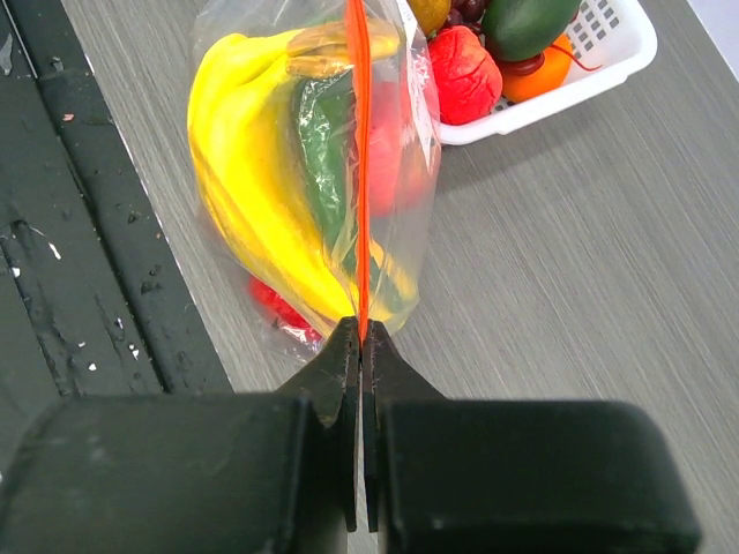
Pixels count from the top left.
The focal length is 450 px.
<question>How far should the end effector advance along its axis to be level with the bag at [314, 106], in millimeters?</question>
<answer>97</answer>
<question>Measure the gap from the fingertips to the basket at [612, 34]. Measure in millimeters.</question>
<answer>418</answer>
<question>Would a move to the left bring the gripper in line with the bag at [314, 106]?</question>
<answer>yes</answer>
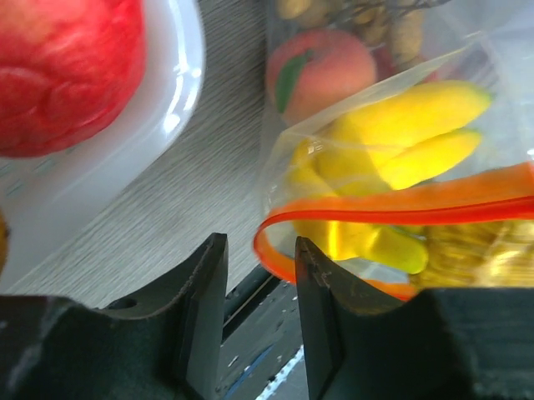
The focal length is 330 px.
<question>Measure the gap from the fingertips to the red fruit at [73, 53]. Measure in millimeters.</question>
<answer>105</answer>
